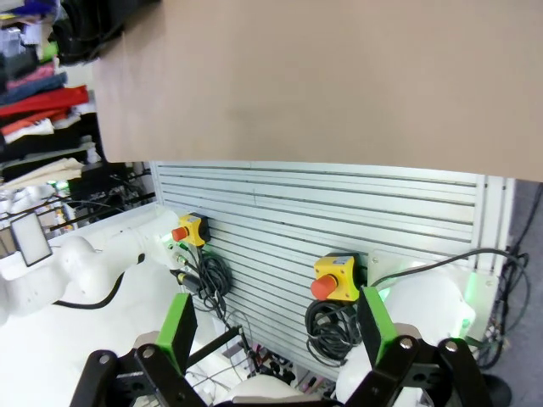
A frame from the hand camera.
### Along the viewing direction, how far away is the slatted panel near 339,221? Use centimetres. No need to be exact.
58 centimetres

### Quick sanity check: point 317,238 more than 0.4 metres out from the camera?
yes

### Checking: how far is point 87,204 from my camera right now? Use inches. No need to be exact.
119 inches

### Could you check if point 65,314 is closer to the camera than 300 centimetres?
yes

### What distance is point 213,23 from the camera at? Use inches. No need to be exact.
18 inches

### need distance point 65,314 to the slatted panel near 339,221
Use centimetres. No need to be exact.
163 centimetres

